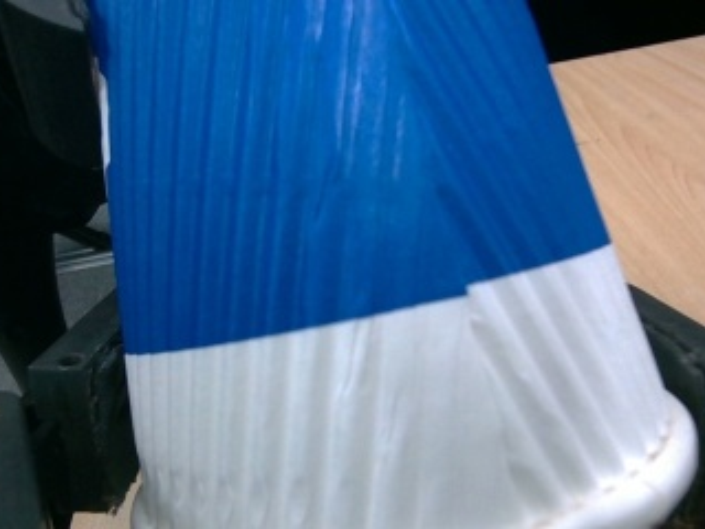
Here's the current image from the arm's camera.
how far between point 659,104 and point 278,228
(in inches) 17.2 inches
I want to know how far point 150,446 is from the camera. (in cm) 6.0 centimeters
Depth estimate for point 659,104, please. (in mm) 389 millimeters
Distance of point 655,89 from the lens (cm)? 41.2 centimeters
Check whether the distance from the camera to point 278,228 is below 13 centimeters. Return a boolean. True
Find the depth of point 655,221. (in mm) 286 millimeters
